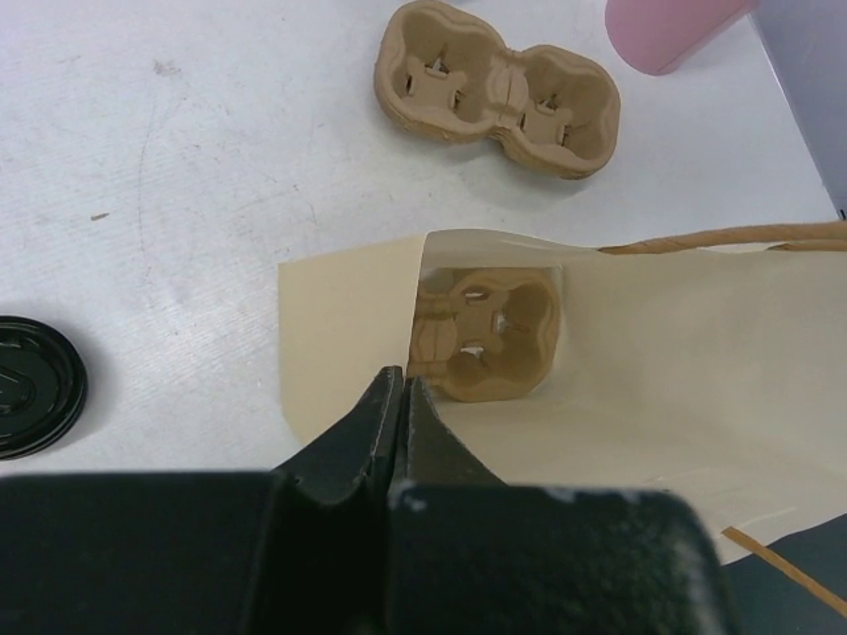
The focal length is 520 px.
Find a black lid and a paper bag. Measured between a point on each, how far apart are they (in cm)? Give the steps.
Black lid: at (43, 371), depth ≈ 34.3 cm
Paper bag: at (698, 413), depth ≈ 28.1 cm
Difference across the image ≈ 40.4 cm
Depth difference = 34.3 - 28.1 = 6.2 cm
Distance = sqrt(difference across the image^2 + depth difference^2) = sqrt(40.4^2 + 6.2^2) = 40.9 cm
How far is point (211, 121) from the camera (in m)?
0.416
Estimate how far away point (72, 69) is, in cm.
39.0
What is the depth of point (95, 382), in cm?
37.4
